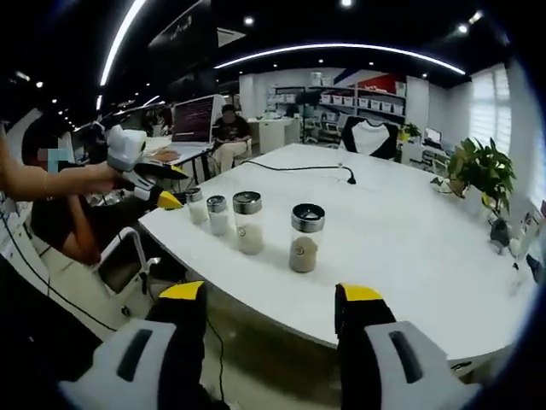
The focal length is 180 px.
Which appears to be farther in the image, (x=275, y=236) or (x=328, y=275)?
(x=275, y=236)

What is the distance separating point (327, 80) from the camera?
166.87 inches

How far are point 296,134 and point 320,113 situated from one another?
1.424 meters

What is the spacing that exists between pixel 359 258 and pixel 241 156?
2229 mm

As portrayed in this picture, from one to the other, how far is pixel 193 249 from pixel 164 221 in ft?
0.586

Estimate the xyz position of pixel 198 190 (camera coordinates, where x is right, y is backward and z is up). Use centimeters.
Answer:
(-18.7, -44.1, 3.8)

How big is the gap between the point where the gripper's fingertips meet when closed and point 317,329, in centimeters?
16.9

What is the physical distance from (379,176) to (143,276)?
4.414ft

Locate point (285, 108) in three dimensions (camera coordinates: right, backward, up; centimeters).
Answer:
(49.4, -533.2, 316.4)

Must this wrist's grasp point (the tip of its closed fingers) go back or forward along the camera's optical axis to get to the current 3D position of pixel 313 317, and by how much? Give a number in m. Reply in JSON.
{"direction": "forward", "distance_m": 0.107}

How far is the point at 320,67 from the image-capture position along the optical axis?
4.161 m

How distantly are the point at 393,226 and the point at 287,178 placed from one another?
1.433 feet

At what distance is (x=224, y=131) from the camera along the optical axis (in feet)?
7.500

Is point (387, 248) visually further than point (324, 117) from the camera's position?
No

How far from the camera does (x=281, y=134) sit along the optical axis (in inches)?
143.48

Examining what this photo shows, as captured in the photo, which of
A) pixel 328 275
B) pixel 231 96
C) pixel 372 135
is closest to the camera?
pixel 328 275

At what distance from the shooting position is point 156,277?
0.909 m

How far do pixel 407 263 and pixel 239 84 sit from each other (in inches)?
278.43

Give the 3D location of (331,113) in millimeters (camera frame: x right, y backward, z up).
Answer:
(1784, -4557, 2675)

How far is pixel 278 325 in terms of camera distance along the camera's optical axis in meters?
0.237

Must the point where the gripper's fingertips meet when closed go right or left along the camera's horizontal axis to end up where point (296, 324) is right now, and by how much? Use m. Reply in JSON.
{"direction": "right", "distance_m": 0.028}

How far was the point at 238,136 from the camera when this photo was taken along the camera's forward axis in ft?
7.788

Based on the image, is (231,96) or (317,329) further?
(231,96)

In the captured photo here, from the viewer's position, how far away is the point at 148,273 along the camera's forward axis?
904 millimetres

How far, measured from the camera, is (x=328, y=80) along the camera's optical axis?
422.1 cm

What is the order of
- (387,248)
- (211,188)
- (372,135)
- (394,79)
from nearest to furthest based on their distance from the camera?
(387,248) < (211,188) < (372,135) < (394,79)

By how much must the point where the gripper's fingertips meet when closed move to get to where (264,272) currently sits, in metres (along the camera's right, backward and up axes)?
(-0.022, -0.194, -0.073)
